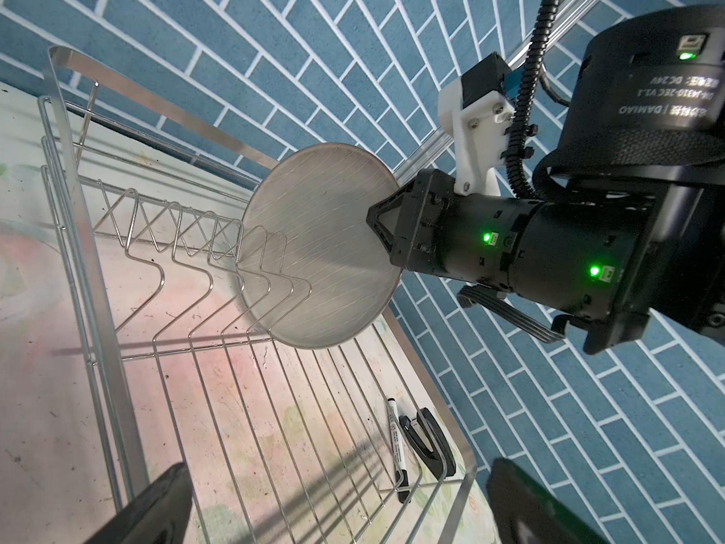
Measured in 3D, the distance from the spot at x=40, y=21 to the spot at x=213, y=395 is 374 millimetres.
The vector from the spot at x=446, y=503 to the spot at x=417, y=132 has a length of 651 millimetres.
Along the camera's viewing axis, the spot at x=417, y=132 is 694 millimetres out.
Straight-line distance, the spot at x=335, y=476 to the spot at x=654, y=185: 328 millimetres.
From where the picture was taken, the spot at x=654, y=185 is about 127 millimetres away.
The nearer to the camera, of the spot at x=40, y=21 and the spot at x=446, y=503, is the spot at x=40, y=21.
